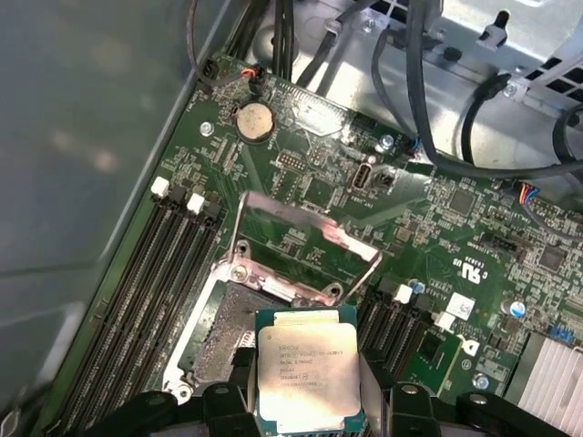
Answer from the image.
The cpu cover located at (289, 284) has a depth from the camera of 19cm.
Going straight from the cpu cover located at (289, 284) to the spot at pixel (465, 125) covers 14cm.
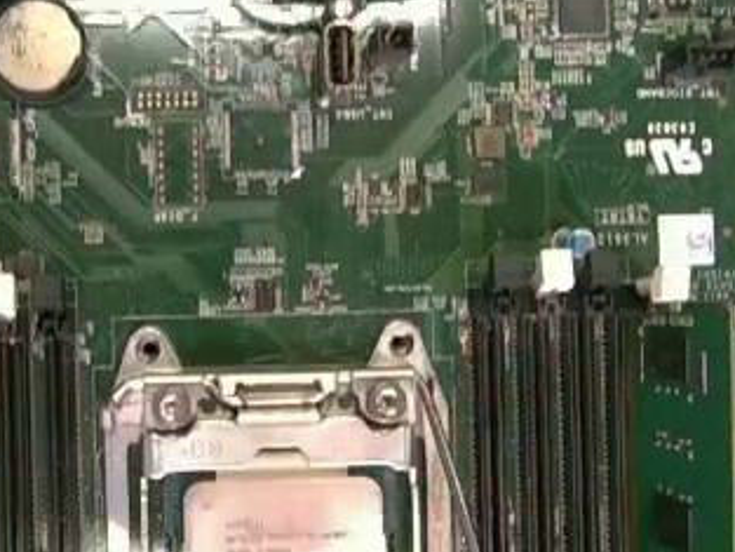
The cpu cover located at (137, 527) has a depth from the camera of 19cm.
Going straight from the spot at pixel (618, 412) to the cpu cover located at (137, 527) covers 11cm.
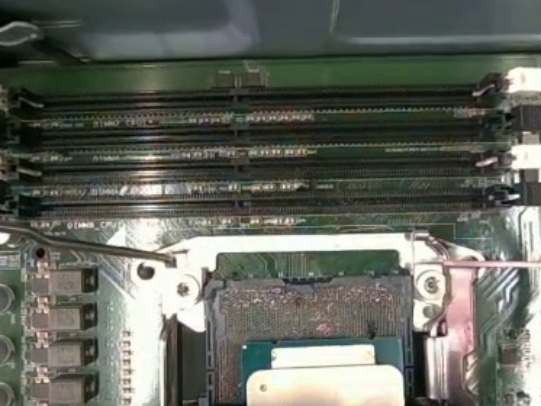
The spot at pixel (118, 405) has a depth from the camera of 17cm.
Going straight from the spot at pixel (118, 405) to the spot at pixel (119, 264) covers 4cm.
